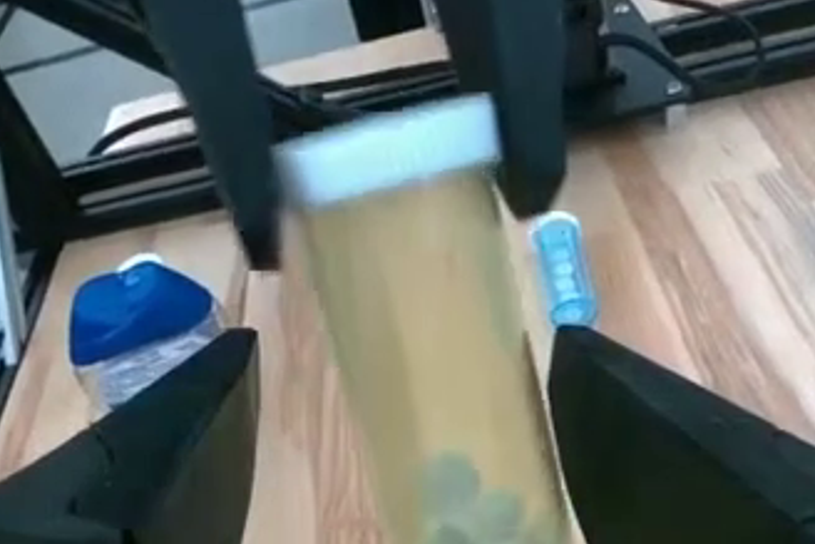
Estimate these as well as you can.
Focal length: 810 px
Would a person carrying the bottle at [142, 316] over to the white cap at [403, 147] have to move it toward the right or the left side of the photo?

Right

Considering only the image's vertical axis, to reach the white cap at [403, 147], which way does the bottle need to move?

Up

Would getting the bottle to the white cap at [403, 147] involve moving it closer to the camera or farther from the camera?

Closer

